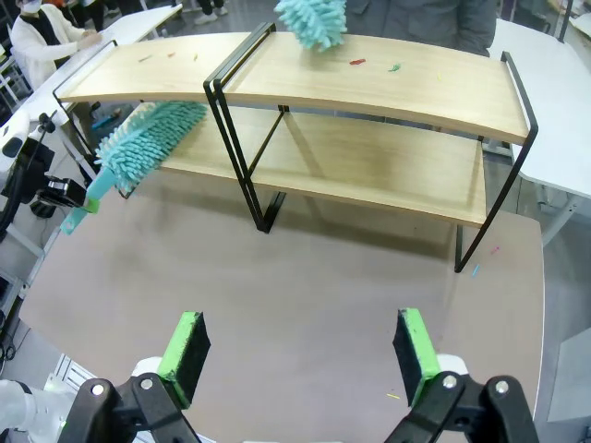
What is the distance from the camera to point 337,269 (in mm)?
629

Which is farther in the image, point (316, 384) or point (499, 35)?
point (499, 35)

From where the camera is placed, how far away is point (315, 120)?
2.069 ft

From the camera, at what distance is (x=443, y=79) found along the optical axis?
1.245 feet

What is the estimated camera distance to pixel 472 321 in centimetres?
53.4

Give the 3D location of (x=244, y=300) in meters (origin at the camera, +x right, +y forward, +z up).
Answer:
(-0.098, 0.618, -0.137)

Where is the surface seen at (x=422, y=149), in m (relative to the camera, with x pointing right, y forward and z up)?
(0.225, 0.554, 0.138)

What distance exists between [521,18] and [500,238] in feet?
9.071

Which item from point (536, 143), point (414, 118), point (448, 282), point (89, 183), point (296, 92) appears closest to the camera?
point (414, 118)

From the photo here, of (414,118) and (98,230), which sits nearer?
(414,118)

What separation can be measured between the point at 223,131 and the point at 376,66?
0.768 ft

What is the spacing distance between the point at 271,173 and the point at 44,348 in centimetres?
172.8

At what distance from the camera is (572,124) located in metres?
0.757

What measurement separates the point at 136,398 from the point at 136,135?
1.942 feet

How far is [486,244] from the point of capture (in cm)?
61.1

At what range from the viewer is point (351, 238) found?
66.1cm

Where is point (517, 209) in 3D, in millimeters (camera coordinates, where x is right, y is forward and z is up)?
(1180, 1508, 100)

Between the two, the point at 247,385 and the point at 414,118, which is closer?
the point at 414,118

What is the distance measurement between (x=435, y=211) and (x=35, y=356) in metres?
2.010

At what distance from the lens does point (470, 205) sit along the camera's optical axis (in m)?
0.479

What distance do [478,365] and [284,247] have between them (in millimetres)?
434

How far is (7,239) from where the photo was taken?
1890 mm

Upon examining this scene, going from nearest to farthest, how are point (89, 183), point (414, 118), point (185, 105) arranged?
point (414, 118) < point (185, 105) < point (89, 183)
